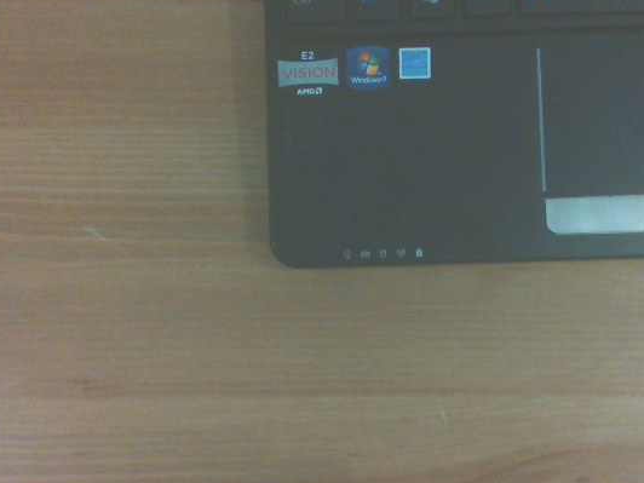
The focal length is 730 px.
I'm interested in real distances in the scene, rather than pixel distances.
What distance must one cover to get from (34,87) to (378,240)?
0.383 ft

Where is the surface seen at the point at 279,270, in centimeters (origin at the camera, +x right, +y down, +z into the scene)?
(-1.3, 0.9, 21.8)

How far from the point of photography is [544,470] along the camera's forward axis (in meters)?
0.208

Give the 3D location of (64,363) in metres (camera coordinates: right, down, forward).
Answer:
(-0.075, 0.036, 0.218)

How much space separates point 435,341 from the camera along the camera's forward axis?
0.214m

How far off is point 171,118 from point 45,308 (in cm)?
6.8

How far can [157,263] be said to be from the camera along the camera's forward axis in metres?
0.221

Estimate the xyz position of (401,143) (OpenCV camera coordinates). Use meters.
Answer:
(0.023, -0.028, 0.210)

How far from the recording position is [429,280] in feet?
0.708

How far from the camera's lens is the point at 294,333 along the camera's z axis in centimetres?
21.6

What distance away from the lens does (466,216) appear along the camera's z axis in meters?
0.207

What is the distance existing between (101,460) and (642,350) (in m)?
0.158

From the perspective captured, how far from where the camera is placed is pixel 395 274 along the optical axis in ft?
0.709

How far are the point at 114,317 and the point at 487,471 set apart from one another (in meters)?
0.117

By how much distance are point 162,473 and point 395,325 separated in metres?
0.079

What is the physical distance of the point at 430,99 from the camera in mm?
211

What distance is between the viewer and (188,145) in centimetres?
22.5

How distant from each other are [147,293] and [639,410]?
0.146 metres
